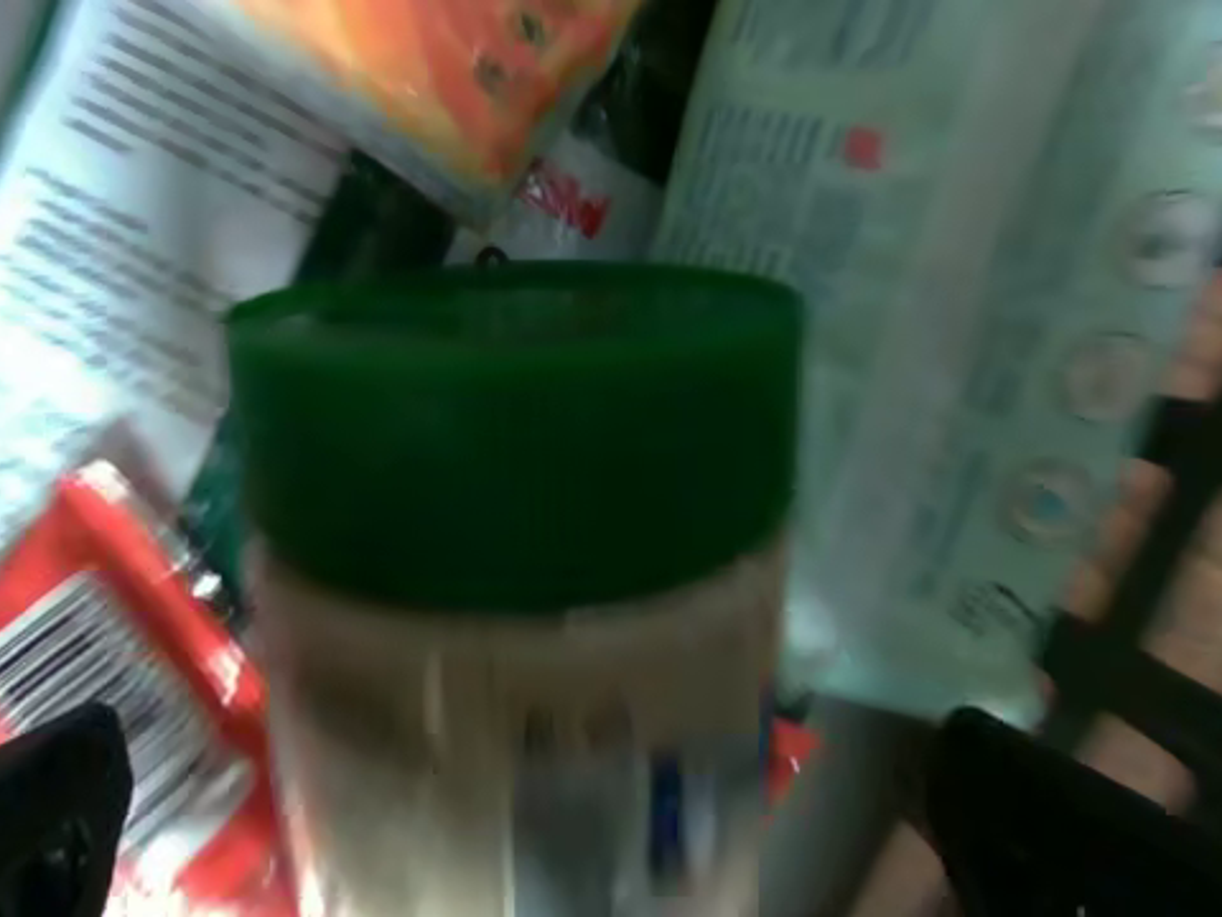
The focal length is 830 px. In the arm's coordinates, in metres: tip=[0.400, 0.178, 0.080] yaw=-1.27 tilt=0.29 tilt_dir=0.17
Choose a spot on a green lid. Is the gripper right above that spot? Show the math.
Green lid: pixel (515, 419)
Going straight down, the gripper lands at: (512, 752)
Offset right in the picture ≈ -0.001 m
Offset up in the picture ≈ 0.041 m
Picture right, in the arm's axes = (cos(yaw), sin(yaw)) = (cos(-1.27), sin(-1.27)) = (0.296, -0.955)
Picture up, in the arm's axes = (-sin(yaw), cos(yaw)) = (0.955, 0.296)
Move = offset right × picture right + offset up × picture up = -0.001 × (0.296, -0.955) + 0.041 × (0.955, 0.296) = (0.039, 0.013) m
Target = tip + move = (0.400, 0.178) + (0.039, 0.013) = (0.439, 0.191) m
Length of the move = √(0.039² + 0.013²) = 0.041 m
Lined up (within 0.02 m)? 0.041 ≥ 0.02, so no
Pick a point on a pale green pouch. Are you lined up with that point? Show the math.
Pale green pouch: pixel (973, 332)
Going straight down, the gripper lands at: (512, 752)
Offset right in the picture ≈ 0.067 m
Offset up in the picture ≈ 0.047 m
Picture right, in the arm's axes = (cos(yaw), sin(yaw)) = (cos(-1.27), sin(-1.27)) = (0.296, -0.955)
Picture up, in the arm's axes = (-sin(yaw), cos(yaw)) = (0.955, 0.296)
Move = offset right × picture right + offset up × picture up = 0.067 × (0.296, -0.955) + 0.047 × (0.955, 0.296) = (0.065, -0.050) m
Target = tip + move = (0.400, 0.178) + (0.065, -0.050) = (0.465, 0.128) m
Length of the move = √(0.065² + (-0.050)²) = 0.082 m
Lined up (within 0.02 m)? 0.082 ≥ 0.02, so no
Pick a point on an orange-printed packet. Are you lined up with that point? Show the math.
Orange-printed packet: pixel (462, 62)
Going straight down, the gripper lands at: (512, 752)
Offset right in the picture ≈ -0.006 m
Offset up in the picture ≈ 0.081 m
Picture right, in the arm's axes = (cos(yaw), sin(yaw)) = (cos(-1.27), sin(-1.27)) = (0.296, -0.955)
Picture up, in the arm's axes = (-sin(yaw), cos(yaw)) = (0.955, 0.296)
Move = offset right × picture right + offset up × picture up = -0.006 × (0.296, -0.955) + 0.081 × (0.955, 0.296) = (0.076, 0.030) m
Target = tip + move = (0.400, 0.178) + (0.076, 0.030) = (0.476, 0.208) m
Length of the move = √(0.076² + 0.030²) = 0.082 m
Lined up (within 0.02 m)? 0.082 ≥ 0.02, so no
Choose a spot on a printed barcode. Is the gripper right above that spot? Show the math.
Printed barcode: pixel (57, 676)
Going straight down, the gripper lands at: (512, 752)
Offset right in the picture ≈ -0.067 m
Offset up in the picture ≈ -0.003 m
Picture right, in the arm's axes = (cos(yaw), sin(yaw)) = (cos(-1.27), sin(-1.27)) = (0.296, -0.955)
Picture up, in the arm's axes = (-sin(yaw), cos(yaw)) = (0.955, 0.296)
Move = offset right × picture right + offset up × picture up = -0.067 × (0.296, -0.955) + (-0.003) × (0.955, 0.296) = (-0.023, 0.063) m
Target = tip + move = (0.400, 0.178) + (-0.023, 0.063) = (0.377, 0.241) m
Length of the move = √((-0.023)² + 0.063²) = 0.067 m
Lined up (within 0.02 m)? 0.067 ≥ 0.02, so no
